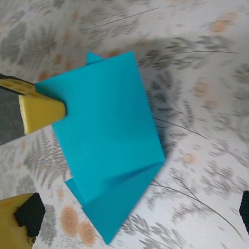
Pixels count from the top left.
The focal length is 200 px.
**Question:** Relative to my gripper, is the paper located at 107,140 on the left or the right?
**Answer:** Left, no doubt.

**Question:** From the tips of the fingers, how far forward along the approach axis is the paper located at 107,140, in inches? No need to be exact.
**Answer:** 4 in from the fingertips.

